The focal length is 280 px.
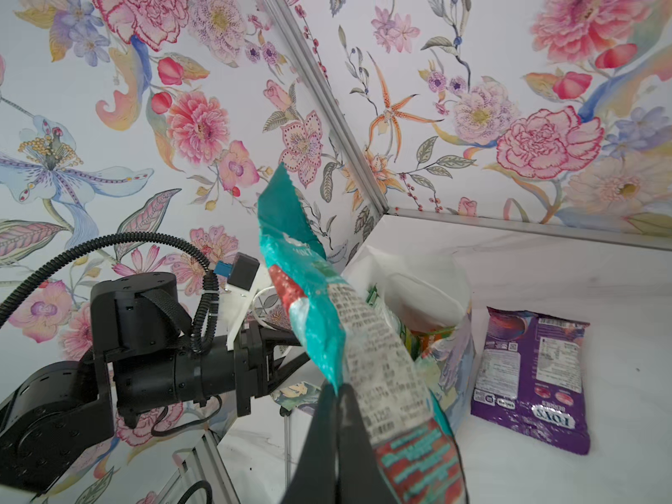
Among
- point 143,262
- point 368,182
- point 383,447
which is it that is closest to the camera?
point 383,447

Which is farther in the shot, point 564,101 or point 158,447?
point 158,447

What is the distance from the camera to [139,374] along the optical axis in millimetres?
276

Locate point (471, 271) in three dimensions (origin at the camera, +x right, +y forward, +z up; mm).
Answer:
(284, 593, -37)

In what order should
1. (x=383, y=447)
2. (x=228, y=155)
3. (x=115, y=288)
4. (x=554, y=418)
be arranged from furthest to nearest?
(x=228, y=155) → (x=554, y=418) → (x=115, y=288) → (x=383, y=447)

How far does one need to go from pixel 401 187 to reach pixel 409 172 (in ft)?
0.21

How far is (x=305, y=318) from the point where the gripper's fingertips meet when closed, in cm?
2.6

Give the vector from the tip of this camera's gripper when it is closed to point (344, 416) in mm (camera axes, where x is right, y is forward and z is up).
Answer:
(4, -17, 4)

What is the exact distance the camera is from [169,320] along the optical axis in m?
0.28

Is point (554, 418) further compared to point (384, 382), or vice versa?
point (554, 418)

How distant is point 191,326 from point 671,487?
0.52 m

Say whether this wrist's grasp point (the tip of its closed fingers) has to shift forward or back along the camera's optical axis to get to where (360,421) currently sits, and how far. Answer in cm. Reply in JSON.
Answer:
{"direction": "back", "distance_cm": 1.9}

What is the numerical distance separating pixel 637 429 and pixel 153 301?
0.55 meters

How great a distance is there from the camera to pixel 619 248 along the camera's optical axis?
475 mm

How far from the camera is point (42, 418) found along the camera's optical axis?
8.95 inches

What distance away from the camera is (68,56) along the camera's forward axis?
42.8 cm

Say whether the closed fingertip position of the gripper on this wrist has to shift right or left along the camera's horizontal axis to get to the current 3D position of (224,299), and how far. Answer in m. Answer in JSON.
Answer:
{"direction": "left", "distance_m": 0.120}

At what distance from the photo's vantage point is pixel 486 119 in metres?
0.52

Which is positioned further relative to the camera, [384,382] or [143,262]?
[143,262]

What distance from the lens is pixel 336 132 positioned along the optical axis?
76.2 centimetres

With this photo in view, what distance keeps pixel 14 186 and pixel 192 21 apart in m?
0.40

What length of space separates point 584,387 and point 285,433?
0.50 metres

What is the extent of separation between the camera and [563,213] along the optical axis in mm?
559

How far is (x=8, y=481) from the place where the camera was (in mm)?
217

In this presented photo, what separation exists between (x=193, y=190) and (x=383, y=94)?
1.497ft

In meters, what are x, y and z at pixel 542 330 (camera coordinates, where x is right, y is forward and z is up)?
(0.309, 0.430, -0.109)

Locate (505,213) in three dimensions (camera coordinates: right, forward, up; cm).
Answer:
(38.8, 64.4, 8.5)
